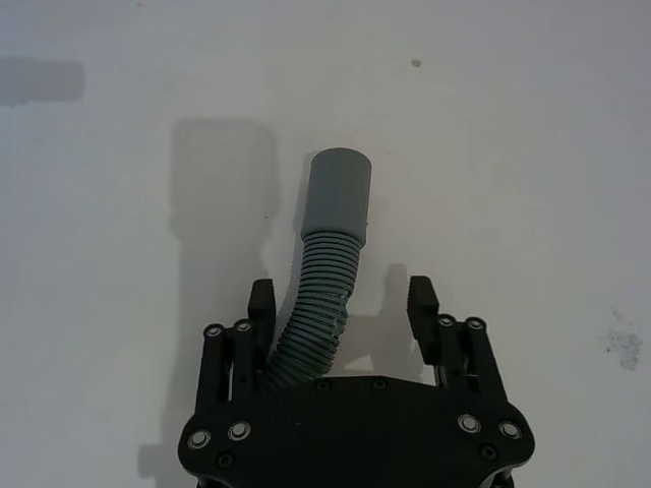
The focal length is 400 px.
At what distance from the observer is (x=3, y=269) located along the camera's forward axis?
0.173 meters

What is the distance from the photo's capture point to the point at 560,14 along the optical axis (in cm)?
26.0

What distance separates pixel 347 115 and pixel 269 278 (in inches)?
3.77

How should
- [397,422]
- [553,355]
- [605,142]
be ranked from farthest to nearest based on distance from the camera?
[605,142], [553,355], [397,422]

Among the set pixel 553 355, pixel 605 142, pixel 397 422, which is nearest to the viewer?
pixel 397 422

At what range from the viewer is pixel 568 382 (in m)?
0.174

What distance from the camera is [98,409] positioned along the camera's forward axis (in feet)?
0.531

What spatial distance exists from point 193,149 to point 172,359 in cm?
10.0

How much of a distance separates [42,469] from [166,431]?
0.152ft

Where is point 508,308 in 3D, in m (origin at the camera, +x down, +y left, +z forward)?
(0.031, -0.085, 0.188)

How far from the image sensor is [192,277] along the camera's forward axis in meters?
0.182

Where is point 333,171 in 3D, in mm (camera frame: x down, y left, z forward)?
(-31, -2, 172)

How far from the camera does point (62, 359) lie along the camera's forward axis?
6.55 inches

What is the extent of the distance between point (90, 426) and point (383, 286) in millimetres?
137

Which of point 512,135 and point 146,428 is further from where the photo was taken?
point 512,135

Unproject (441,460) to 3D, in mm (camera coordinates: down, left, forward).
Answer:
(53, -28, 97)

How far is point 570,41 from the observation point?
0.253 metres

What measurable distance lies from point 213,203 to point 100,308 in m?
0.068

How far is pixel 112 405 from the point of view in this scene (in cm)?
16.3

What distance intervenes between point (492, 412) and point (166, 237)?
5.92 inches

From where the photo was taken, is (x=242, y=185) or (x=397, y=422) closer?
(x=397, y=422)

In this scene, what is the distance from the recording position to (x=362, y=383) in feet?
0.374
